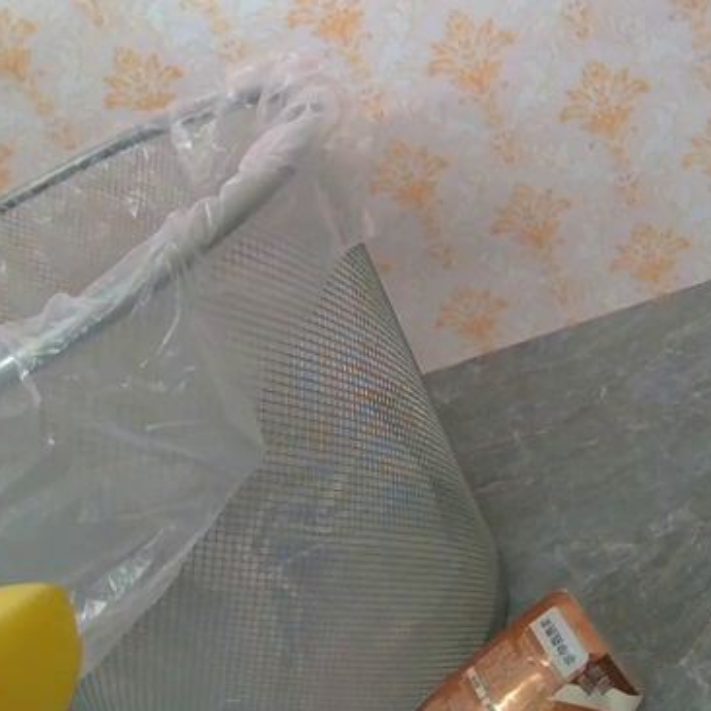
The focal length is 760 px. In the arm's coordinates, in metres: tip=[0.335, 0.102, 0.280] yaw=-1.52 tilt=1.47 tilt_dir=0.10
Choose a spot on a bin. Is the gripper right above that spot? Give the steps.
Bin: at (344, 517)
Spot straight below the gripper: below the image
Error right in the image ≈ -0.093 m
Error up in the image ≈ 0.149 m
Image right, in the arm's axes = (cos(yaw), sin(yaw)) = (cos(-1.52), sin(-1.52)) = (0.051, -0.999)
Image up, in the arm's axes = (-sin(yaw), cos(yaw)) = (0.999, 0.051)
Move = error right × image right + error up × image up = -0.093 × (0.051, -0.999) + 0.149 × (0.999, 0.051) = (0.144, 0.101) m
New position = tip + move = (0.335, 0.102) + (0.144, 0.101) = (0.479, 0.203) m
Length of the move = √(0.144² + 0.101²) = 0.176 m
Lined up (within 0.02 m)? 0.176 ≥ 0.02, so no
